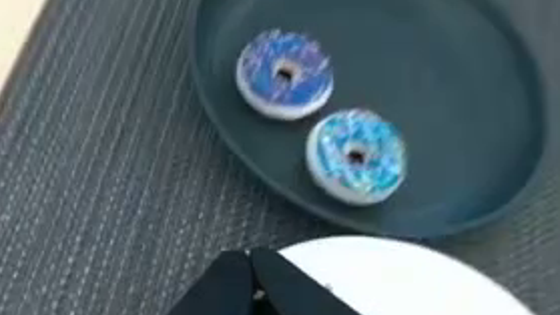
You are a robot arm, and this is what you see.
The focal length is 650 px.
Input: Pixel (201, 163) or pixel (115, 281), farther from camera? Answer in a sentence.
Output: That would be pixel (201, 163).
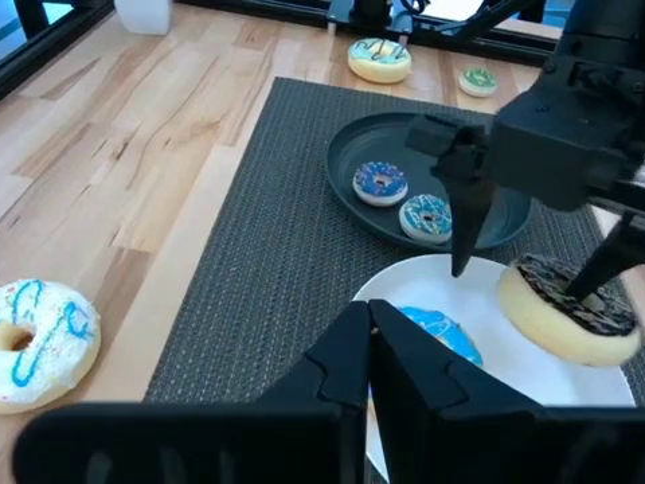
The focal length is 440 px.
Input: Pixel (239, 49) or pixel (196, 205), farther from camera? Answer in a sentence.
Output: That would be pixel (239, 49).
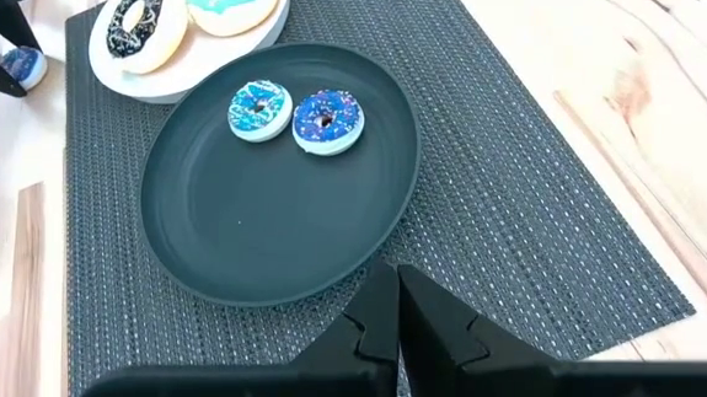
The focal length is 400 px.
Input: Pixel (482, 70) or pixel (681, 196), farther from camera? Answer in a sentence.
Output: That would be pixel (482, 70).
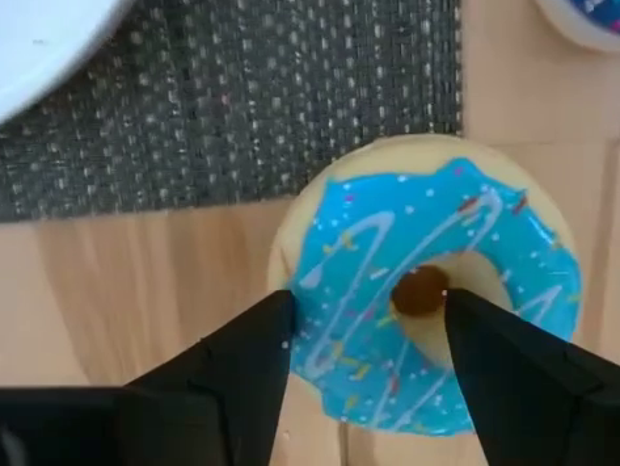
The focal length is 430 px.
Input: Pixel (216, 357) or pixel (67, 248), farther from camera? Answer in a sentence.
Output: That would be pixel (67, 248).
